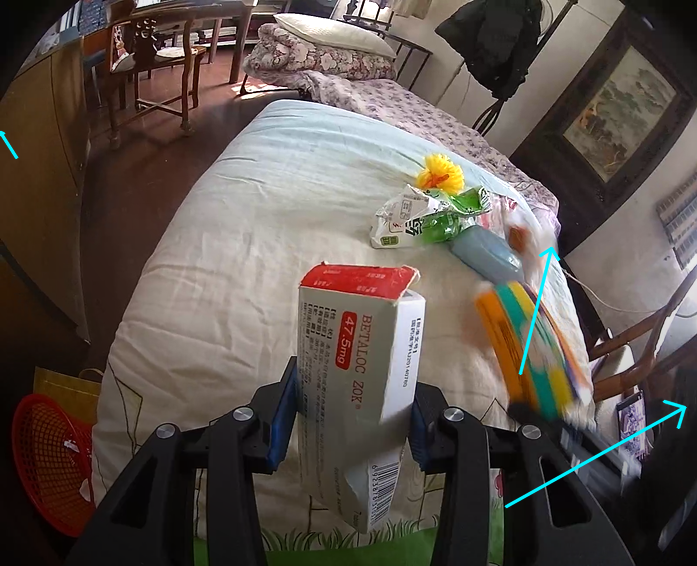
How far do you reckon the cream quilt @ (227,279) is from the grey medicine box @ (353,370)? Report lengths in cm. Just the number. 11.3
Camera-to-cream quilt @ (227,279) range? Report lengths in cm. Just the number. 15.6
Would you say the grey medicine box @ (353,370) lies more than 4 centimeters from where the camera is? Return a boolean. True
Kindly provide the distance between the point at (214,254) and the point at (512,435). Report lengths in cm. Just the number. 18.6
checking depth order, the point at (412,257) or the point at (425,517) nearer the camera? point at (425,517)
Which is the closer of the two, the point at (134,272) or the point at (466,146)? point at (134,272)
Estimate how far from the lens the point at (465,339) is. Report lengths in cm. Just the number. 19.3
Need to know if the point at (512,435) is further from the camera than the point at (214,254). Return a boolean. False
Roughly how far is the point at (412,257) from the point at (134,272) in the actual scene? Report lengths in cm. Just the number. 78.9
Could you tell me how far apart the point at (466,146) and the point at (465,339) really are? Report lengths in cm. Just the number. 114.8
